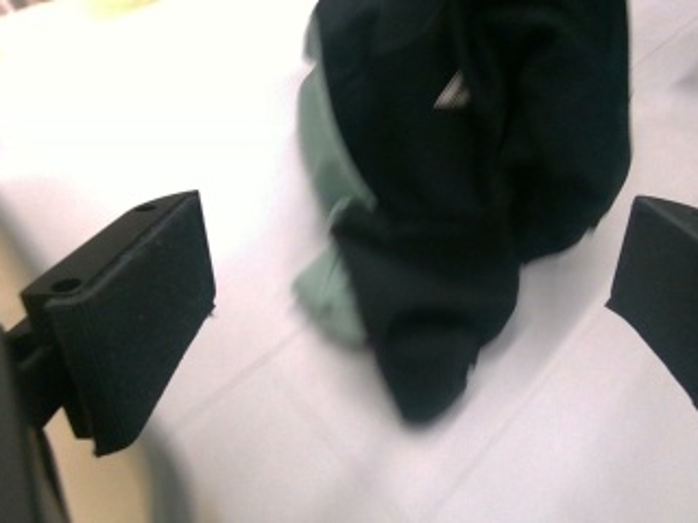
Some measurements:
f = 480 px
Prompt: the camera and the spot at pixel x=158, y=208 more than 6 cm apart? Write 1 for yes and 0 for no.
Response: 1

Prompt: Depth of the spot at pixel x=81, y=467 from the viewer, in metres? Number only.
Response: 0.184

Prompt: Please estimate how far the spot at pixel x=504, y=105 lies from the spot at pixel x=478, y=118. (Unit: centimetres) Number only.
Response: 1.1

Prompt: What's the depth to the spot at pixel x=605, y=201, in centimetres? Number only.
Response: 19.0

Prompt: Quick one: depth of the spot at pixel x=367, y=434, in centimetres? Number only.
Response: 19.0

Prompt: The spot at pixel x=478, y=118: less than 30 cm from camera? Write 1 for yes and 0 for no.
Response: 1

